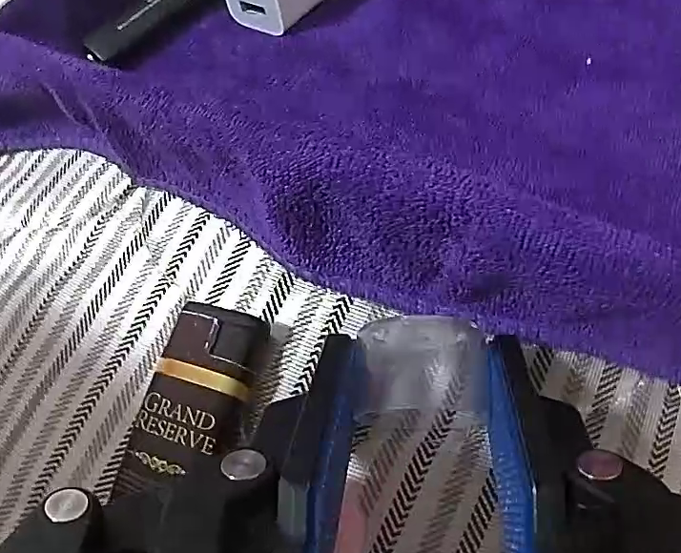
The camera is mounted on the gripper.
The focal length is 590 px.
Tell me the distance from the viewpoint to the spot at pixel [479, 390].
121 millimetres

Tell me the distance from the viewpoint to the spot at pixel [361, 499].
117 millimetres

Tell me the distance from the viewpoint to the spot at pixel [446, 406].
122 millimetres

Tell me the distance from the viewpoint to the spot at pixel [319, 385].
106 millimetres

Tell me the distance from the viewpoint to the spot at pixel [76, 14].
193 millimetres

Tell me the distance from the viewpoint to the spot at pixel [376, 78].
171 millimetres

